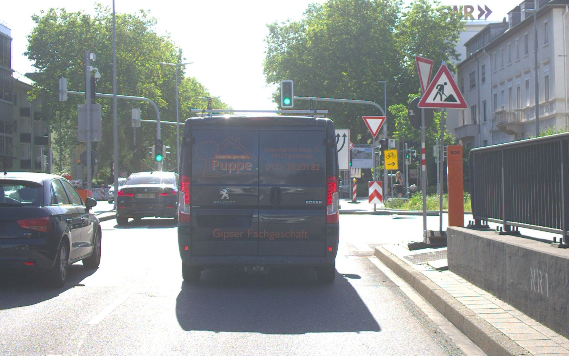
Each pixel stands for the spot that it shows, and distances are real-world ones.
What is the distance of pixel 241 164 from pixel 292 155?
619mm

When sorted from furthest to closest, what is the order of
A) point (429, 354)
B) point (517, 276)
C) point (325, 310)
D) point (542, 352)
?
point (325, 310) > point (517, 276) > point (429, 354) > point (542, 352)

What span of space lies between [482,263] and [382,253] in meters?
6.56

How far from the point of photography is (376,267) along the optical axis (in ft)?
51.1

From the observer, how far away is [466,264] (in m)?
12.6

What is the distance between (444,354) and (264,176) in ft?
14.7

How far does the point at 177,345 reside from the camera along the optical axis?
8791mm

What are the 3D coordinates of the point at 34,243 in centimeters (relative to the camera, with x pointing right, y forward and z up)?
(-287, 1174, -79)

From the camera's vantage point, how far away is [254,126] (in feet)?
40.3

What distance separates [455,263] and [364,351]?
5.20 metres

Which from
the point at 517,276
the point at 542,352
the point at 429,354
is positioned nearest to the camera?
the point at 542,352

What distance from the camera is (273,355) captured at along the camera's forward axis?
27.2 ft

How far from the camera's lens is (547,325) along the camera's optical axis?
872 cm

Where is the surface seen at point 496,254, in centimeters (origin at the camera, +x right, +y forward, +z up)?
(225, 1065, -83)

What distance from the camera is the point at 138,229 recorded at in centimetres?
2515

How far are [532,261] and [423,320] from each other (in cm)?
149

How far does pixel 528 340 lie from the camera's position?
815cm

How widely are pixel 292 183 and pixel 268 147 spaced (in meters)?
0.52

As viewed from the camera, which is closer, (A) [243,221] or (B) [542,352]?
(B) [542,352]

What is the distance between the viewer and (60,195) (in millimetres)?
13048

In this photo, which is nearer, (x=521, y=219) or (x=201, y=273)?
(x=521, y=219)

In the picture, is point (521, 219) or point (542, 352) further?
point (521, 219)

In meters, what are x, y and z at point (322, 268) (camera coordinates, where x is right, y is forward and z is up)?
(0.49, 12.26, -1.13)
